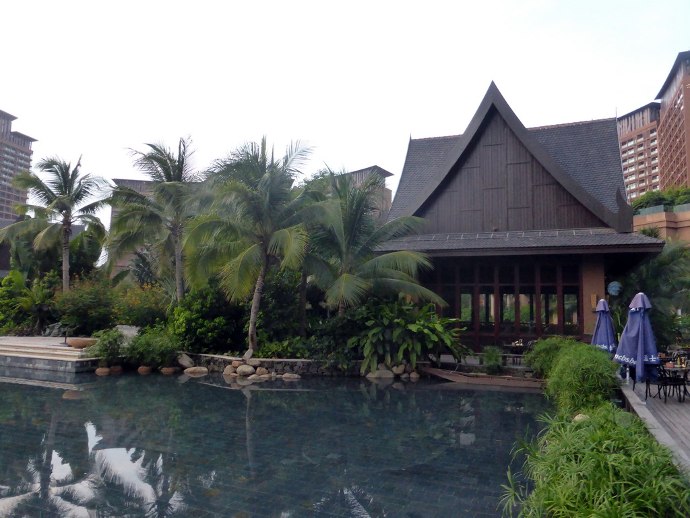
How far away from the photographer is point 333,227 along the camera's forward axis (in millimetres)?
12398

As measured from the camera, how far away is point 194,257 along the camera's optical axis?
13.0m

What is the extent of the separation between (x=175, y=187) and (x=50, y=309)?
8.32 meters

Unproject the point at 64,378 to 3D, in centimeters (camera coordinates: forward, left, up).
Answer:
(1234, 669, -284)

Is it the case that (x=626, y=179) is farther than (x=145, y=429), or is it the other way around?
(x=626, y=179)

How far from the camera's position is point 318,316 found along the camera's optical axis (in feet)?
50.0

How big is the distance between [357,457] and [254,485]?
4.72ft

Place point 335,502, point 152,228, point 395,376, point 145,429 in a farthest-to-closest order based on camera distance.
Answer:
point 152,228 > point 395,376 > point 145,429 > point 335,502

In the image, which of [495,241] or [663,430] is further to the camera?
[495,241]

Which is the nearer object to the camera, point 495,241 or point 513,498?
point 513,498

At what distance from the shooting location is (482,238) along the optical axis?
14.4 metres

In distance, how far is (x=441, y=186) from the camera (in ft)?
51.9

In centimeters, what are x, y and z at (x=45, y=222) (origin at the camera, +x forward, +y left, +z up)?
(1944, 1124, 138)

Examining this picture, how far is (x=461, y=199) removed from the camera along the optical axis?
15562 millimetres

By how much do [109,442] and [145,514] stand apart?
102 inches

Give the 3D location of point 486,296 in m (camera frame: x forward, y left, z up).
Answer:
(16.84, -4.59, -1.22)

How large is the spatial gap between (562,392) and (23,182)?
766 inches

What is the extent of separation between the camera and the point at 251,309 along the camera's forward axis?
14.3m

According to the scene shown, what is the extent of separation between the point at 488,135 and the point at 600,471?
13.6m

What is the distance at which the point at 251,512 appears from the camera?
170 inches

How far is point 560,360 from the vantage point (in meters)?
7.85

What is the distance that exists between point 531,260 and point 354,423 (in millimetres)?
8369

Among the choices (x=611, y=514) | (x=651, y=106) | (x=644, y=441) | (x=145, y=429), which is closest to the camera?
(x=611, y=514)
